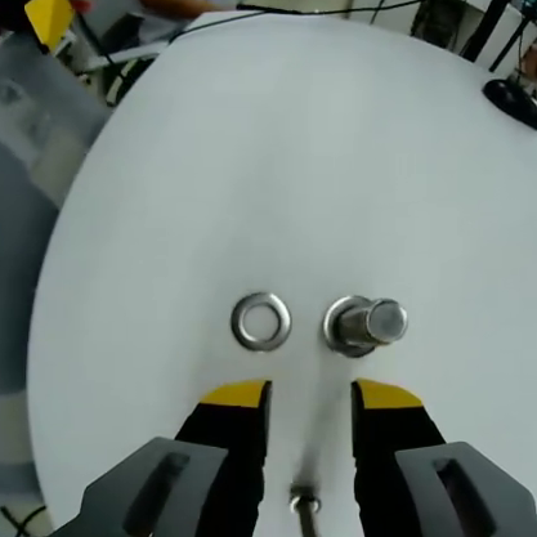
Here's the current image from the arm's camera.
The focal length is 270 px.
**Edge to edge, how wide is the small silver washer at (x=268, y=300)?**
Looks like 3.5 centimetres.

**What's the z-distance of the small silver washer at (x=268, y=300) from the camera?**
It's 16.1 centimetres away.

